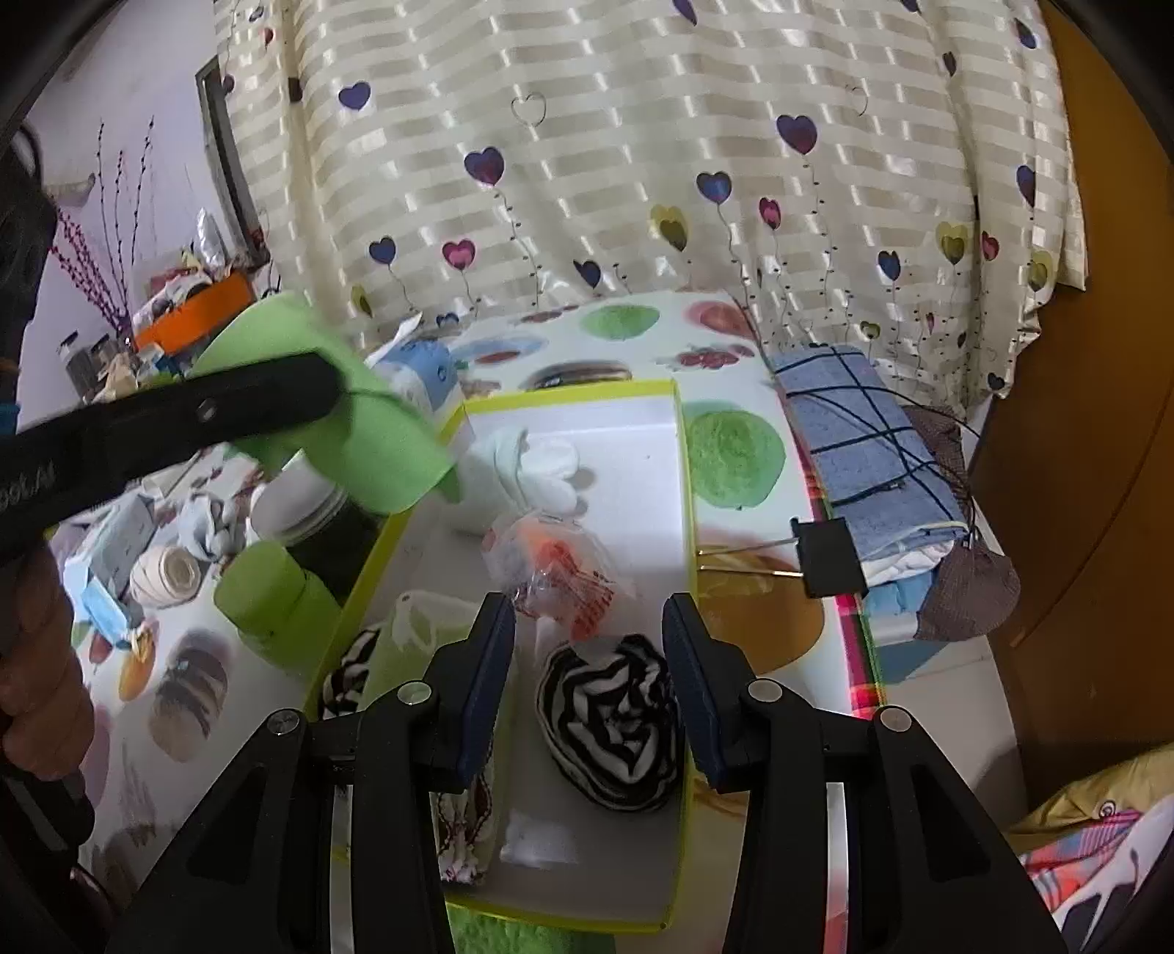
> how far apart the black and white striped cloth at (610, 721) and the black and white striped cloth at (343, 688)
roughly 10.7 centimetres
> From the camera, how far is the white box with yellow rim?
roughly 11.9 centimetres
